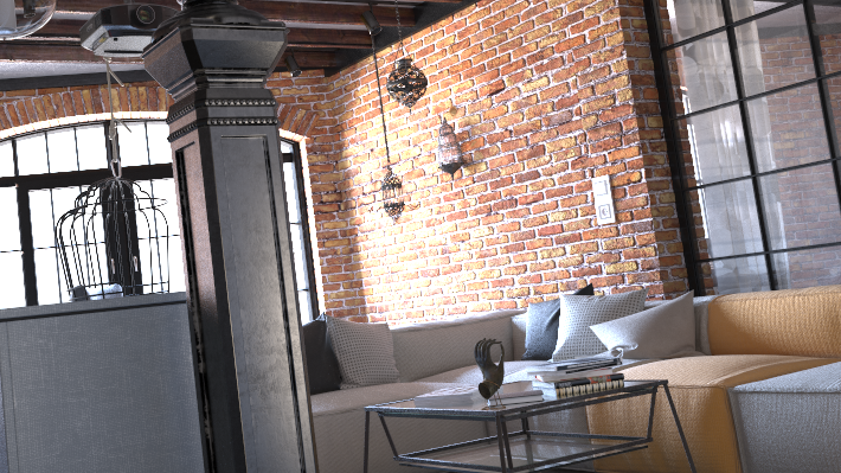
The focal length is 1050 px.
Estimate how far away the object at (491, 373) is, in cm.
337.9
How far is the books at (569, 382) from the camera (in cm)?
364.0
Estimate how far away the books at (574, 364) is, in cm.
365.0
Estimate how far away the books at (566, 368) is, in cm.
364.8
